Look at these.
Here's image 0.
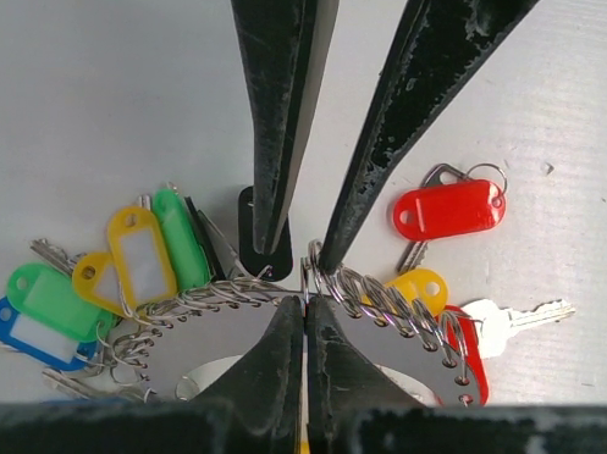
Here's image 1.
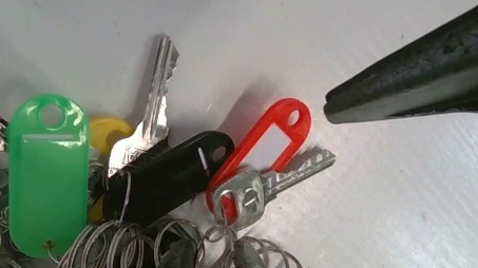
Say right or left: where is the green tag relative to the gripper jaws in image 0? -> left
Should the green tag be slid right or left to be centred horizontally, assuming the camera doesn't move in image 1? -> right
